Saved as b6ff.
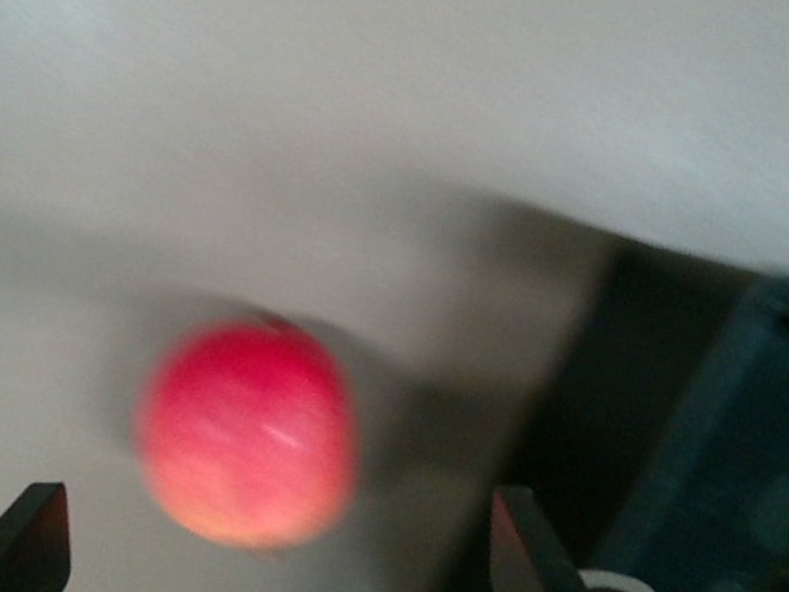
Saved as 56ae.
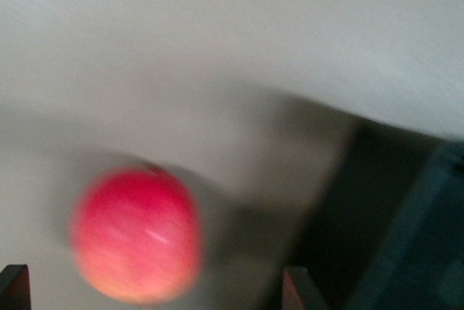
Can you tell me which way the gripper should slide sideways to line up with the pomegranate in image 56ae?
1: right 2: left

2

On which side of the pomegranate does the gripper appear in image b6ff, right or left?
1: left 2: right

2

